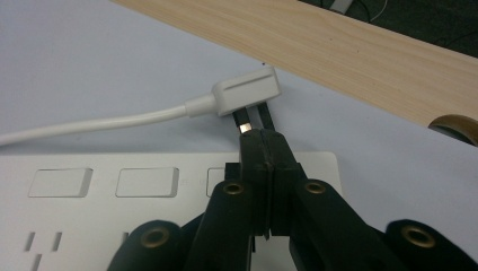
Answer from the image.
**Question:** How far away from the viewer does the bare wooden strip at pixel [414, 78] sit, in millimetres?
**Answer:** ~191 millimetres

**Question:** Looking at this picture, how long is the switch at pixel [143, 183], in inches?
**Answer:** ~1.2 inches

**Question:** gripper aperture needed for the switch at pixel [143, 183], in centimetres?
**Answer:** ~1.4 centimetres

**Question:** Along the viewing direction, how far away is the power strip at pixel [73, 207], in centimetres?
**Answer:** ~11.5 centimetres

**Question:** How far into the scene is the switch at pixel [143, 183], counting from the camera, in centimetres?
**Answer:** ~11.8 centimetres

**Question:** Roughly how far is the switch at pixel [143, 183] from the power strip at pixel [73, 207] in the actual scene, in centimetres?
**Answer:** ~3.4 centimetres

